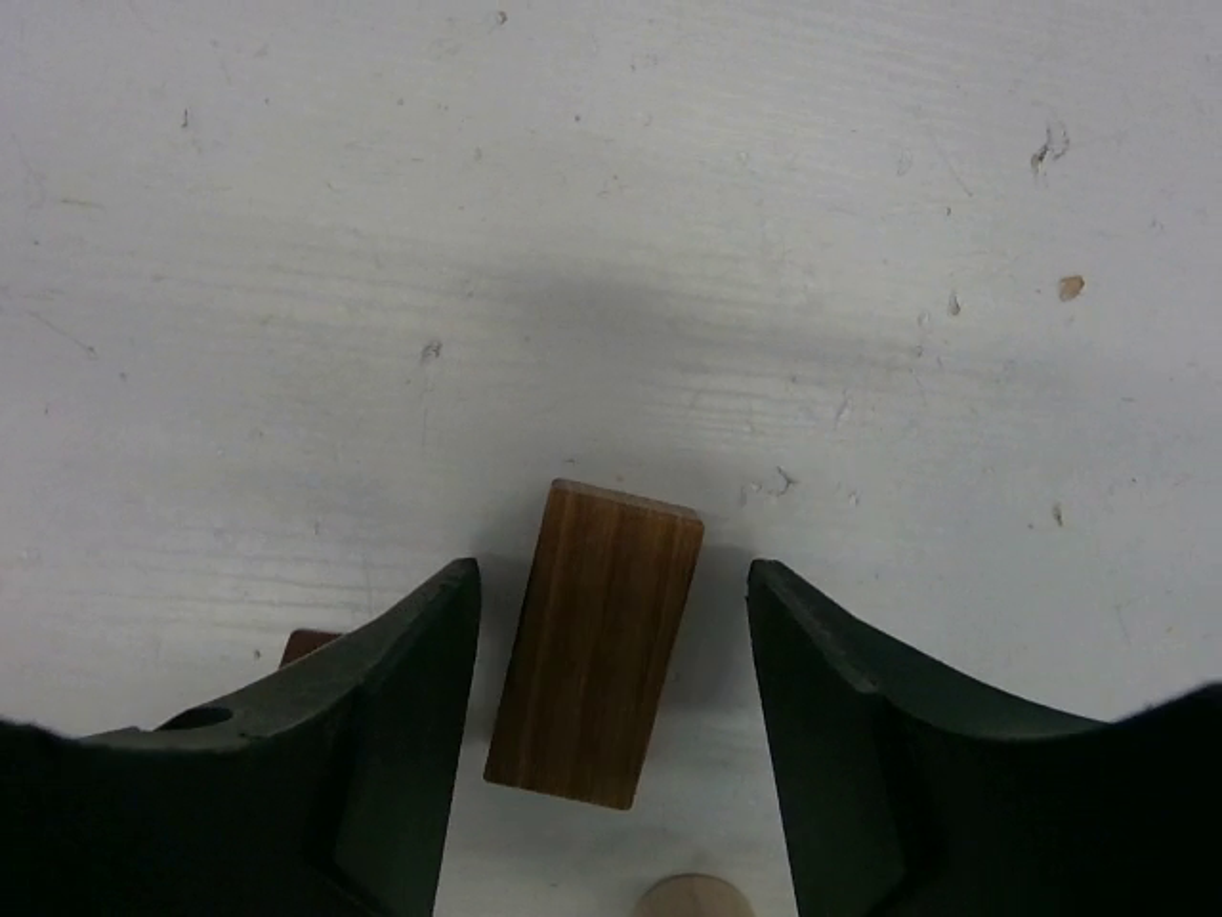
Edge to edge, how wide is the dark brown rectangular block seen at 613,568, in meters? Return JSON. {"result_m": 0.028}
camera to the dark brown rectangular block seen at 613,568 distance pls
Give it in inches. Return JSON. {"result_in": 5.5}
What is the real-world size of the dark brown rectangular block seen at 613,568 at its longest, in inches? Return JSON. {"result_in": 2.4}
